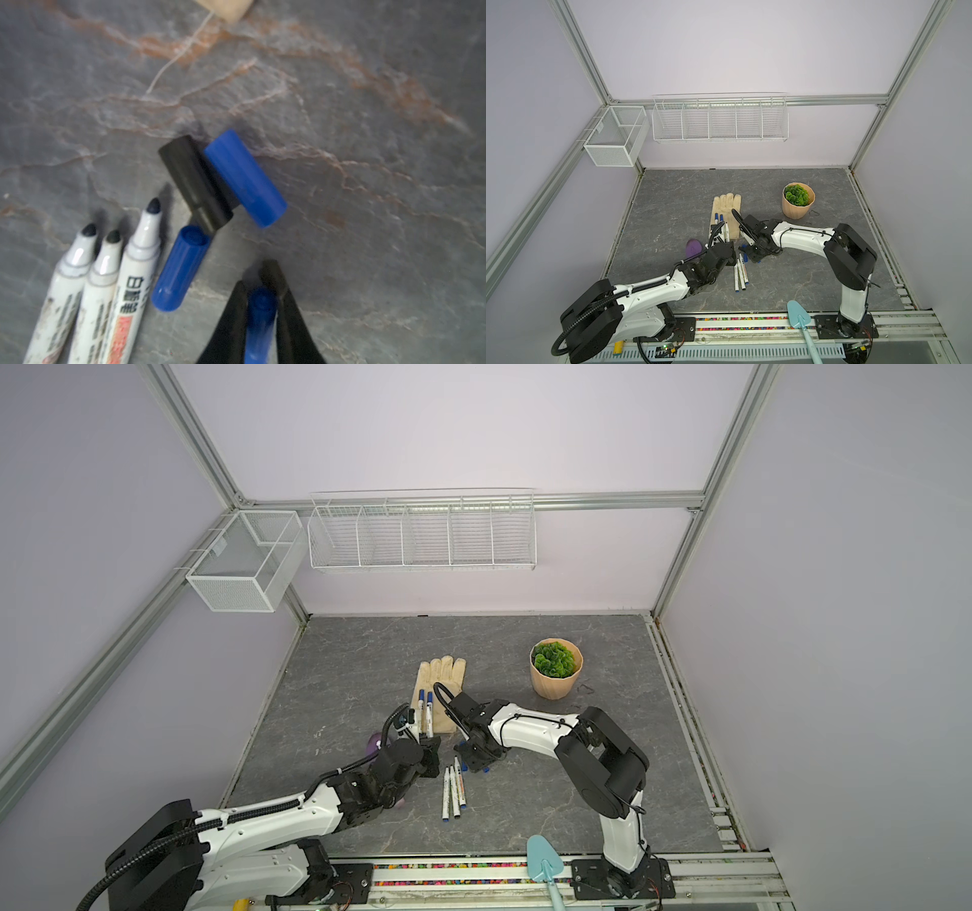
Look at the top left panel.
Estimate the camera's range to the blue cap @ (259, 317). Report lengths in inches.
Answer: 3.4 in.
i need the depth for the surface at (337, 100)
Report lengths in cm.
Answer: 7.0 cm.
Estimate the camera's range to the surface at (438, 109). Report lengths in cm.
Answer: 6.5 cm.
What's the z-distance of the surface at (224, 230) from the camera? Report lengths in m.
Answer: 0.092 m.
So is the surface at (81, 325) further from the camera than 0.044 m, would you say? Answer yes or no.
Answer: Yes.
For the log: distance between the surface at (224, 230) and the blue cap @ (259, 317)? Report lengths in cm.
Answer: 3.6 cm.
